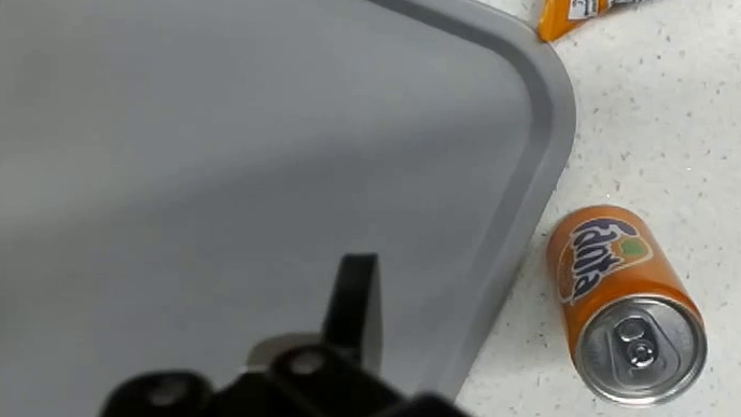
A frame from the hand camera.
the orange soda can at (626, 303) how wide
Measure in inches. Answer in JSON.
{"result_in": 2.0}
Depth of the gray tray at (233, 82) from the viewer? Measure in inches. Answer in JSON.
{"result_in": 15.5}
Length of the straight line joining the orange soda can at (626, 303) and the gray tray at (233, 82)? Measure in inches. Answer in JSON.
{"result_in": 8.6}
